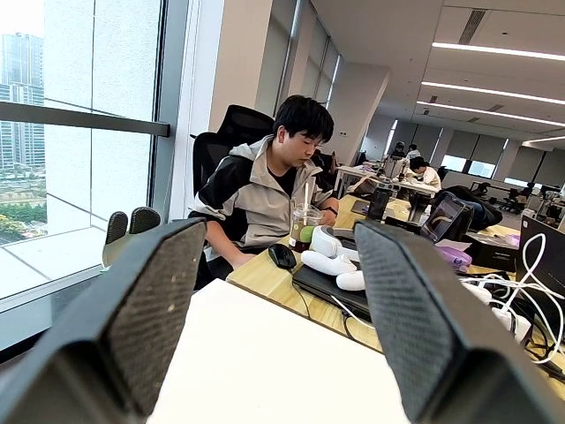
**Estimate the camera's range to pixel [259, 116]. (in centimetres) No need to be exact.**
122 centimetres.

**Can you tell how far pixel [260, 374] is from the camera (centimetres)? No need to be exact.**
37 centimetres.

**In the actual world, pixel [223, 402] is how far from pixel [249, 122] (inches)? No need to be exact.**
44 inches.

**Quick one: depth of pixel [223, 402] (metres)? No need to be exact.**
0.32 metres.

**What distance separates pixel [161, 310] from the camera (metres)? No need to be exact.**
0.07 metres.

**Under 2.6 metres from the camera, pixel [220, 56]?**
Yes.

